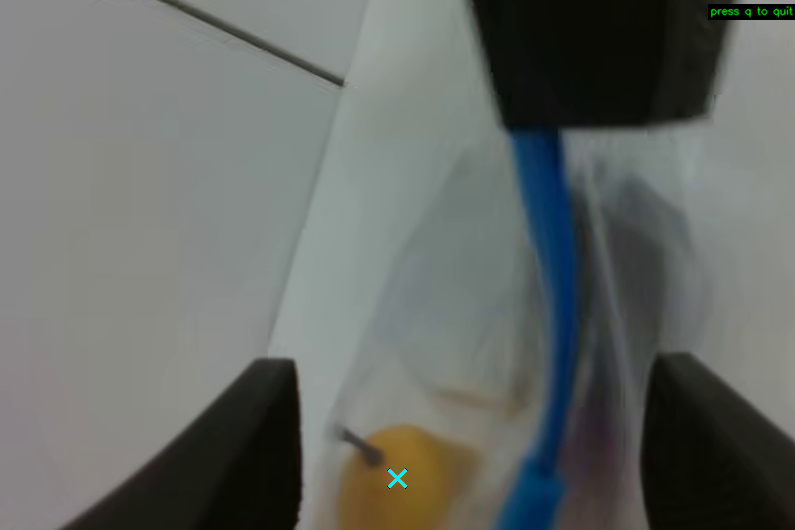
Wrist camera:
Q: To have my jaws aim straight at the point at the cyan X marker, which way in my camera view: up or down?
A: Down.
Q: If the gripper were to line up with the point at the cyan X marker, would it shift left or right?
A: Left.
